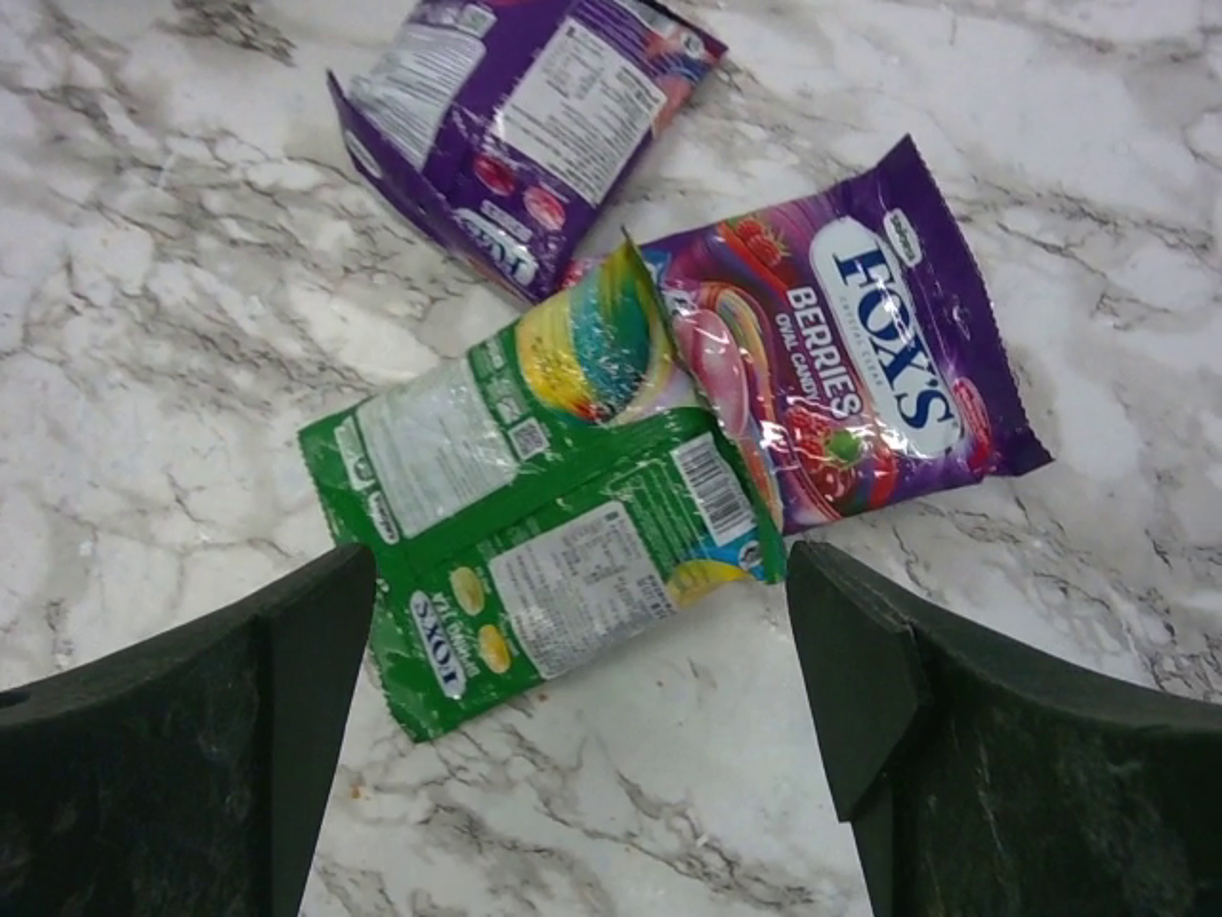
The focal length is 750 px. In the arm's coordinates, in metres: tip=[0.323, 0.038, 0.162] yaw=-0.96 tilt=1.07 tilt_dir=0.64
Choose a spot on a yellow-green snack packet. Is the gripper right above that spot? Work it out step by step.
Yellow-green snack packet: pixel (545, 491)
Going straight down, the gripper lands at: (611, 575)
Gap right in the picture ≈ -0.023 m
Gap up in the picture ≈ 0.030 m
Picture right, in the arm's axes = (cos(yaw), sin(yaw)) = (cos(-0.96), sin(-0.96)) = (0.574, -0.819)
Picture up, in the arm's axes = (-sin(yaw), cos(yaw)) = (0.819, 0.574)
Move = gap right × picture right + gap up × picture up = -0.023 × (0.574, -0.819) + 0.030 × (0.819, 0.574) = (0.011, 0.036) m
Target = tip + move = (0.323, 0.038) + (0.011, 0.036) = (0.334, 0.074) m
Length of the move = √(0.011² + 0.036²) = 0.038 m
Lined up (within 0.02 m)? 0.038 ≥ 0.02, so no
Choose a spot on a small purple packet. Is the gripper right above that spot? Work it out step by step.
Small purple packet: pixel (506, 113)
Going straight down, the gripper lands at: (611, 575)
Gap right in the picture ≈ -0.037 m
Gap up in the picture ≈ 0.174 m
Picture right, in the arm's axes = (cos(yaw), sin(yaw)) = (cos(-0.96), sin(-0.96)) = (0.574, -0.819)
Picture up, in the arm's axes = (-sin(yaw), cos(yaw)) = (0.819, 0.574)
Move = gap right × picture right + gap up × picture up = -0.037 × (0.574, -0.819) + 0.174 × (0.819, 0.574) = (0.121, 0.130) m
Target = tip + move = (0.323, 0.038) + (0.121, 0.130) = (0.444, 0.168) m
Length of the move = √(0.121² + 0.130²) = 0.178 m
Lined up (within 0.02 m)? 0.178 ≥ 0.02, so no
